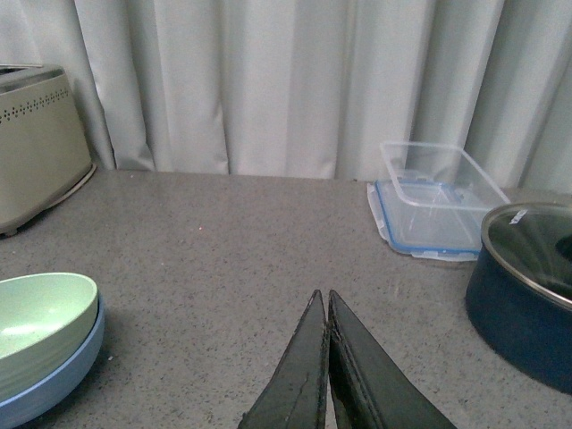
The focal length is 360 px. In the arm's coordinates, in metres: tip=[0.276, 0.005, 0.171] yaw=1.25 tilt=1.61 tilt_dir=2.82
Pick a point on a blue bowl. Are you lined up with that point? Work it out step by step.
Blue bowl: pixel (37, 399)
Spot straight below the gripper: below the picture
Error right in the picture: about -0.176 m
Error up in the picture: about 0.074 m
Picture right, in the arm's axes = (cos(yaw), sin(yaw)) = (cos(1.25), sin(1.25)) = (0.315, 0.949)
Picture up, in the arm's axes = (-sin(yaw), cos(yaw)) = (-0.949, 0.315)
Move = error right * picture right + error up * picture up = -0.176 * (0.315, 0.949) + 0.074 * (-0.949, 0.315) = (-0.126, -0.144) m
Goal = tip + move = (0.276, 0.005) + (-0.126, -0.144) = (0.150, -0.139) m
Length of the move = sqrt((-0.126)^2 + (-0.144)^2) = 0.191 m
Lined up (within 0.02 m)? 0.191 >= 0.02, so no
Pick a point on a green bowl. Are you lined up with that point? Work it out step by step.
Green bowl: pixel (48, 310)
Spot straight below the gripper: below the picture
Error right in the picture: about -0.226 m
Error up in the picture: about 0.167 m
Picture right, in the arm's axes = (cos(yaw), sin(yaw)) = (cos(1.25), sin(1.25)) = (0.315, 0.949)
Picture up, in the arm's axes = (-sin(yaw), cos(yaw)) = (-0.949, 0.315)
Move = error right * picture right + error up * picture up = -0.226 * (0.315, 0.949) + 0.167 * (-0.949, 0.315) = (-0.230, -0.162) m
Goal = tip + move = (0.276, 0.005) + (-0.230, -0.162) = (0.046, -0.157) m
Length of the move = sqrt((-0.230)^2 + (-0.162)^2) = 0.281 m
Lined up (within 0.02 m)? 0.281 >= 0.02, so no
